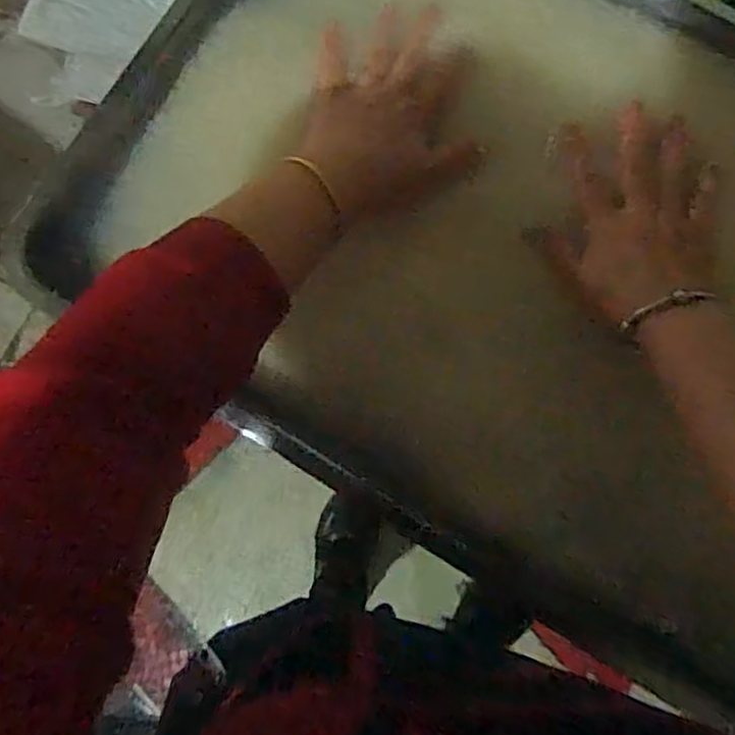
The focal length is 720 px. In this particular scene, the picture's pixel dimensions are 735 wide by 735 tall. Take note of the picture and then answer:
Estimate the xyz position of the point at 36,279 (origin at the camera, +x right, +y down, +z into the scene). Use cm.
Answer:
(-20.1, -5.8, 44.2)

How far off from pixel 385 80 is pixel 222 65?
0.359 feet

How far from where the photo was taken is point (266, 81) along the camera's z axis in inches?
17.80

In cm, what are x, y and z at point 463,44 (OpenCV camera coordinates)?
(6.5, -22.1, 45.6)

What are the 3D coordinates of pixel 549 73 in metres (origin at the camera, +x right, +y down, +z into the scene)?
(0.123, -0.200, 0.454)

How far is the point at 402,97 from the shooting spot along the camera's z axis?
17.64 inches

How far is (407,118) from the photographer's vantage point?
0.448 meters

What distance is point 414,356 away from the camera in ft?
1.566

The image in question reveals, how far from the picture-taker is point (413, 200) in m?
0.455

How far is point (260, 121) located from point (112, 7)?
1.218ft

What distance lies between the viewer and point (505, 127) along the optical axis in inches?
17.72

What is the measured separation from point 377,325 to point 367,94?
15.1 centimetres

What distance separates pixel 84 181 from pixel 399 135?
0.668 ft

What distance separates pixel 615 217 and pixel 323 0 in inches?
9.55

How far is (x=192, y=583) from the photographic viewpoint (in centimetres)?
126.3

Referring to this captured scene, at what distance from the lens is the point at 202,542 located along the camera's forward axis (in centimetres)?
126.3

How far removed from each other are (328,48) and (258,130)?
2.90 inches

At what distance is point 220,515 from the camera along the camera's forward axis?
126.4 centimetres
